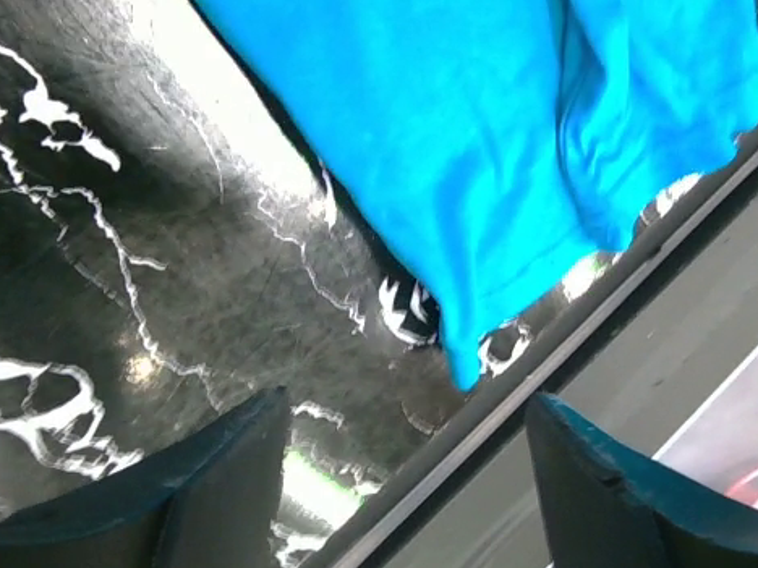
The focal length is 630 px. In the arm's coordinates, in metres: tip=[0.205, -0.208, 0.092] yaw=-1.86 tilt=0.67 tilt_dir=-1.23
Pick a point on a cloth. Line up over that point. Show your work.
Cloth: at (501, 86)
Spot straight below the gripper: (277, 282)
Offset right in the image ≈ 0.085 m
Offset up in the image ≈ 0.058 m
Image right, in the arm's axes = (cos(yaw), sin(yaw)) = (cos(-1.86), sin(-1.86)) = (-0.285, -0.958)
Image up, in the arm's axes = (-sin(yaw), cos(yaw)) = (0.958, -0.285)
Move = offset right * image right + offset up * image up = 0.085 * (-0.285, -0.958) + 0.058 * (0.958, -0.285) = (0.031, -0.098) m
New position = tip + move = (0.205, -0.208) + (0.031, -0.098) = (0.236, -0.306) m
Length of the move = sqrt(0.031^2 + (-0.098)^2) = 0.103 m
Lined up before the move (within 0.02 m)? 0.103 >= 0.02, so no
